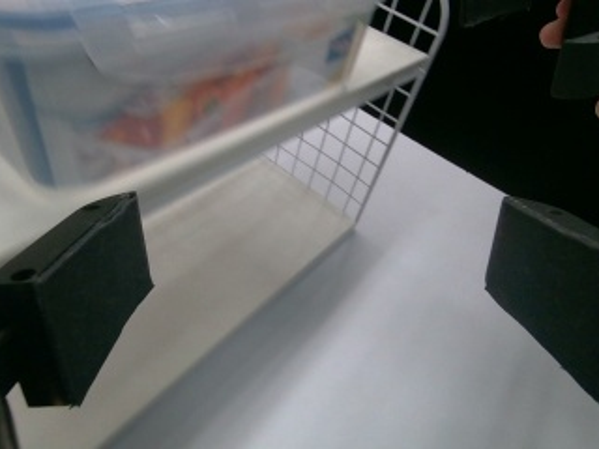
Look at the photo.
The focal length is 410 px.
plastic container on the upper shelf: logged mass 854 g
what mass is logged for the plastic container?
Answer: The plastic container's logged mass is 854 g.
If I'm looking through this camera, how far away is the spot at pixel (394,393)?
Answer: 330 mm
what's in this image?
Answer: A blurry wrist-camera view of a white shelf unit with a see-through plastic container on top, standing on a white surface between two dark gripper fingers.
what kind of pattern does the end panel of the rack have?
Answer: It has a grid pattern of crossing white wires.
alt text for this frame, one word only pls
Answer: Shelf
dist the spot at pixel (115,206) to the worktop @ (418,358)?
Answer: 329 mm
